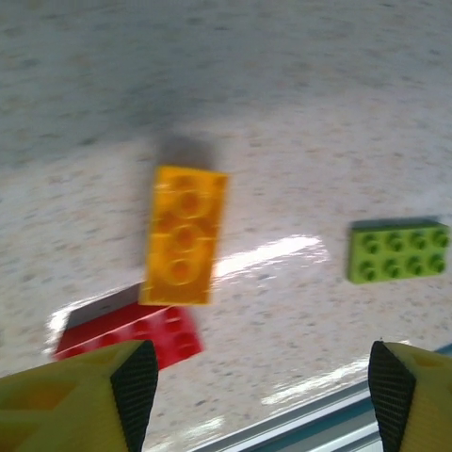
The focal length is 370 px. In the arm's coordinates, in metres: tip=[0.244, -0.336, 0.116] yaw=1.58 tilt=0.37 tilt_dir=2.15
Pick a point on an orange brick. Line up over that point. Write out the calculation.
Orange brick: at (183, 235)
Where the gripper would land: (208, 254)
Error right in the image ~ -0.011 m
Error up in the image ~ 0.010 m
Image right, in the arm's axes = (cos(yaw), sin(yaw)) = (cos(1.58), sin(1.58)) = (-0.009, 1.000)
Image up, in the arm's axes = (-sin(yaw), cos(yaw)) = (-1.000, -0.009)
Move = error right * image right + error up * image up = -0.011 * (-0.009, 1.000) + 0.010 * (-1.000, -0.009) = (-0.010, -0.011) m
Target = tip + move = (0.244, -0.336) + (-0.010, -0.011) = (0.234, -0.347) m
Length of the move = sqrt((-0.010)**2 + (-0.011)**2) = 0.015 m
Already lined up (within 0.02 m)? 0.015 < 0.02, so yes
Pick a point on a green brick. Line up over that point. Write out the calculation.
Green brick: at (397, 250)
Where the gripper would land: (208, 254)
Error right in the image ~ 0.110 m
Error up in the image ~ -0.013 m
Image right, in the arm's axes = (cos(yaw), sin(yaw)) = (cos(1.58), sin(1.58)) = (-0.009, 1.000)
Image up, in the arm's axes = (-sin(yaw), cos(yaw)) = (-1.000, -0.009)
Move = error right * image right + error up * image up = 0.110 * (-0.009, 1.000) + (-0.013) * (-1.000, -0.009) = (0.012, 0.110) m
Target = tip + move = (0.244, -0.336) + (0.012, 0.110) = (0.256, -0.226) m
Length of the move = sqrt(0.012**2 + 0.110**2) = 0.111 m
Already lined up (within 0.02 m)? 0.111 >= 0.02, so no
